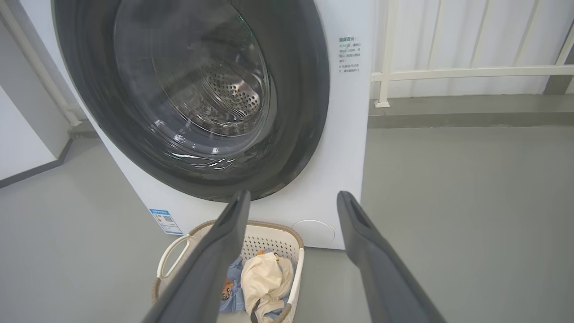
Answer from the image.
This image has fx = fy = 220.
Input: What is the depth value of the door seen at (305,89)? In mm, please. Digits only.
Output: 316
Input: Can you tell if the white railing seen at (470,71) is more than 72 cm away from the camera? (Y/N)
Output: Y
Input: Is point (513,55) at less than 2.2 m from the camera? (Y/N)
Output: Y
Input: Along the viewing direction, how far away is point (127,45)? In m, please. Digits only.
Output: 0.385
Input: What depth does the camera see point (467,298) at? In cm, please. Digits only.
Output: 47.5
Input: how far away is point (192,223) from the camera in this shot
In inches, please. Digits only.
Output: 25.6
